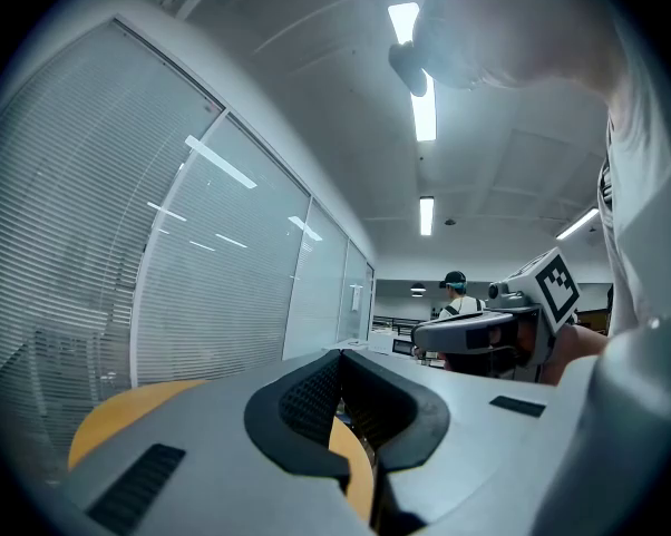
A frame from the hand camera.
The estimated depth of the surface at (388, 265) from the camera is 437 cm.
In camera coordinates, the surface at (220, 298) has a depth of 94 cm.
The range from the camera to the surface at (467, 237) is 373 cm.
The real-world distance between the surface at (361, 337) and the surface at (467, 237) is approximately 373 cm.
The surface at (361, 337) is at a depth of 339 cm.
